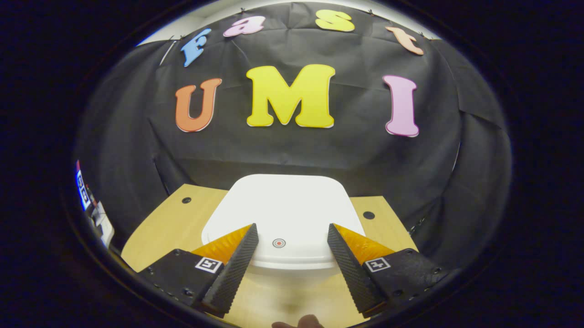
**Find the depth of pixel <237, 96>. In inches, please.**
Roughly 19.4 inches from the viewpoint.

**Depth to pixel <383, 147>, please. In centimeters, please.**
Pixel <383, 147> sits about 49.3 centimeters away.

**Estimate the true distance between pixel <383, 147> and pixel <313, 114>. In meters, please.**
approx 0.315 meters

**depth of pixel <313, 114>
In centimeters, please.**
Approximately 49.4 centimeters.

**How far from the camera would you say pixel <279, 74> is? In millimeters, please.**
Roughly 443 millimeters.

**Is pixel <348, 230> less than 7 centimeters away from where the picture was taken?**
no

